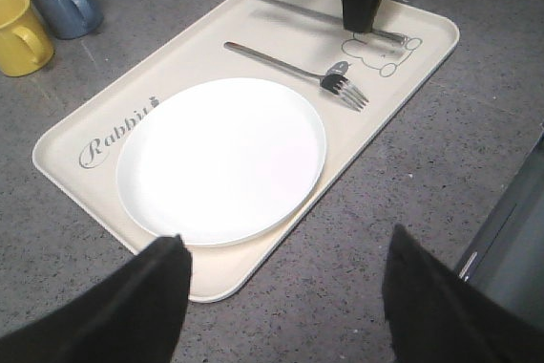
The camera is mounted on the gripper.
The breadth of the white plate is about 7.1 in.
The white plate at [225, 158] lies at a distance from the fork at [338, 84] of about 5.0 in.
